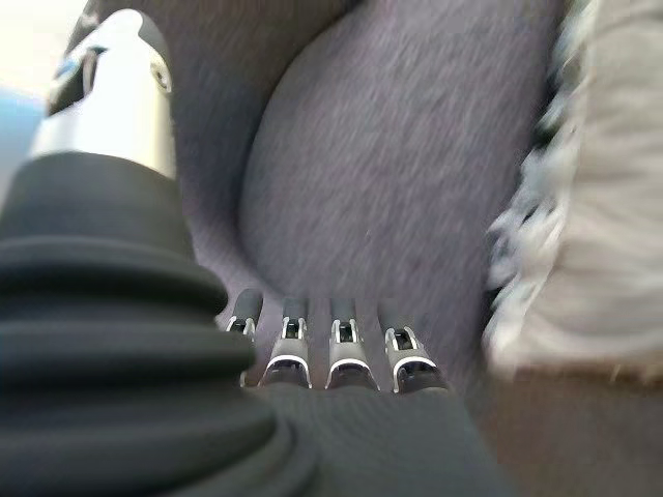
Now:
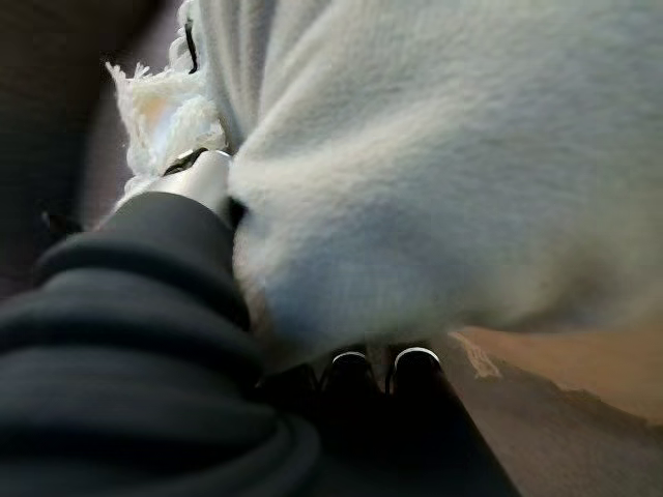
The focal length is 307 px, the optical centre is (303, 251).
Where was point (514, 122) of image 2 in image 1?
out of view
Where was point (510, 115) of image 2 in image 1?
out of view
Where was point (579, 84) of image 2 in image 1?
out of view
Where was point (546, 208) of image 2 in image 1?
out of view
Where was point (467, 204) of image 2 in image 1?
out of view
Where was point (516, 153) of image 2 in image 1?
out of view
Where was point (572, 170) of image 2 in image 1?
out of view
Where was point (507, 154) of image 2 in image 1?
out of view
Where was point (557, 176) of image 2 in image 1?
out of view
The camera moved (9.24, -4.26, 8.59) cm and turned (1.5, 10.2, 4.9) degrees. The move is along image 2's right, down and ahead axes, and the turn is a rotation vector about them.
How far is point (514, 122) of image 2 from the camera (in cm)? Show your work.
Same point in image 1: out of view, so can't triangulate
Depth ≈ 5.3 cm
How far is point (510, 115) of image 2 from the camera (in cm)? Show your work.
Same point in image 1: out of view, so can't triangulate
Depth ≈ 5.3 cm
